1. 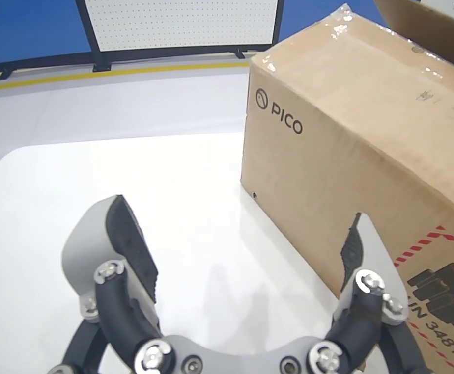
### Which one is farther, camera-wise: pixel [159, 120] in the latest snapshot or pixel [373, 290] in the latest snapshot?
Pixel [159, 120] in the latest snapshot.

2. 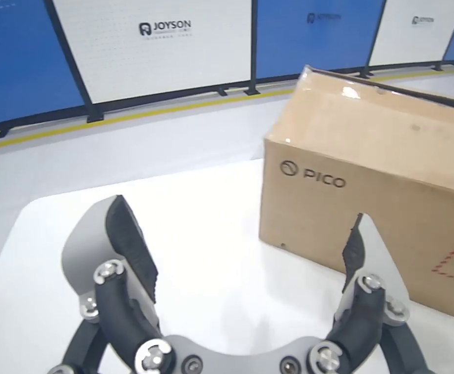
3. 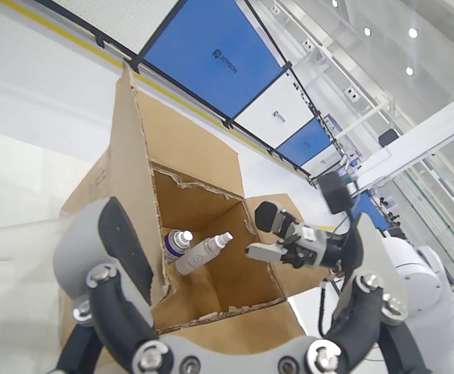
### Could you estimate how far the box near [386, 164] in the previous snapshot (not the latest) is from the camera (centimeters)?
Around 19.0 cm.

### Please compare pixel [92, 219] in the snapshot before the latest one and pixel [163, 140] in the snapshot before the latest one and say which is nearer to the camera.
Going with pixel [92, 219] in the snapshot before the latest one.

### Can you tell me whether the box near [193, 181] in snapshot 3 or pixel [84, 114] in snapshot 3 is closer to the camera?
The box near [193, 181] in snapshot 3 is the nearer one.

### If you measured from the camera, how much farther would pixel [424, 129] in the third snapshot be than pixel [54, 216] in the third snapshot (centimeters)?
It's 478.8 cm deeper.

